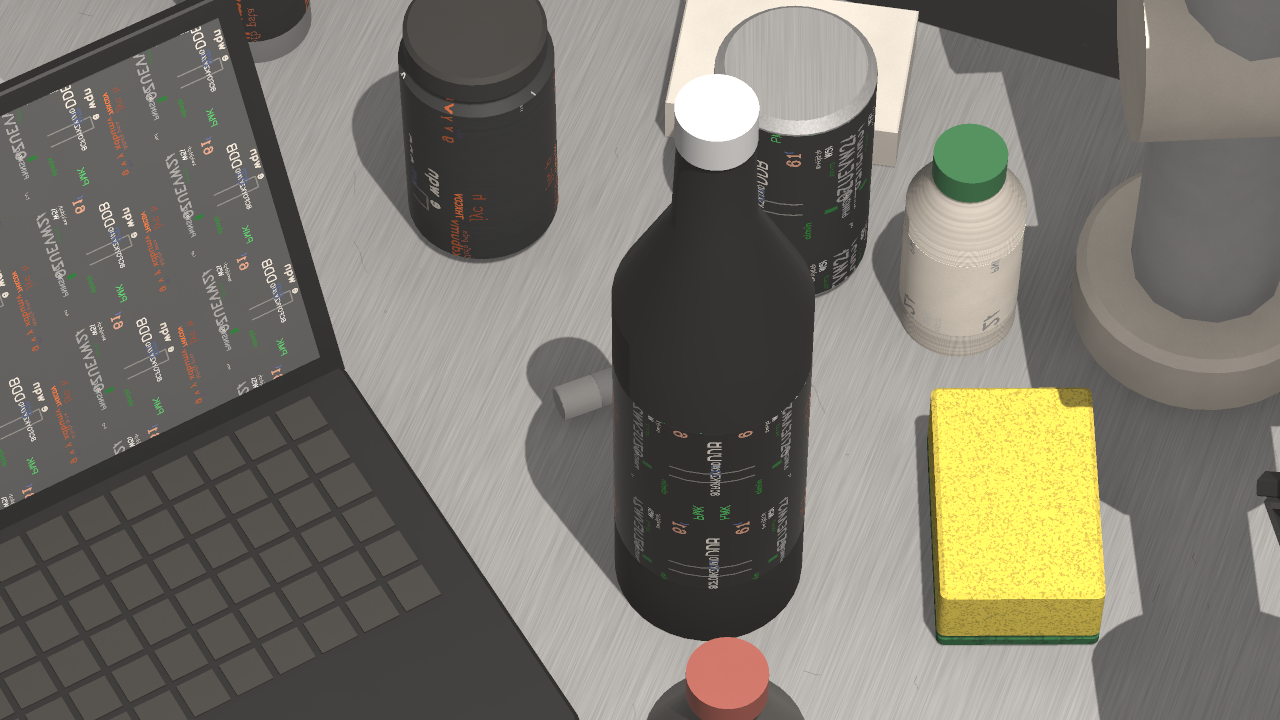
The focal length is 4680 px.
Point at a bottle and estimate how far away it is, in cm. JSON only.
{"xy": [962, 245], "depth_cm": 188.9}
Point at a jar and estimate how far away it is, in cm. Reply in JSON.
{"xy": [479, 124], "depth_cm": 189.6}
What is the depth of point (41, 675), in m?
1.85
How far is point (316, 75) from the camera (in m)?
2.04
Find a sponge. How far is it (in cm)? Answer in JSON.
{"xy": [1015, 516], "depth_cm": 186.2}
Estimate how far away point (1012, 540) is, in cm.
185.6
